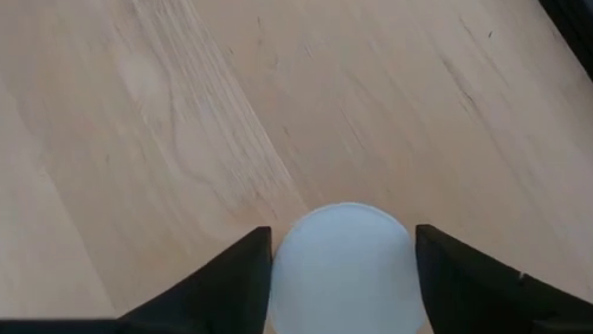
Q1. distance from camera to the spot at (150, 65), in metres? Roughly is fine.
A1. roughly 0.18 metres

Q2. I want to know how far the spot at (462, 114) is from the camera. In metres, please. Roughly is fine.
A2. roughly 0.18 metres

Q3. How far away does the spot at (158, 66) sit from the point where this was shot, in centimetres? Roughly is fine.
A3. roughly 18 centimetres

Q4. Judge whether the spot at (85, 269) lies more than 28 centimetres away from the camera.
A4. no

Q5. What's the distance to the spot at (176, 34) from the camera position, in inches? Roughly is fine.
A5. roughly 7 inches

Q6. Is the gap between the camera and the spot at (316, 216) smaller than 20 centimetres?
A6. yes

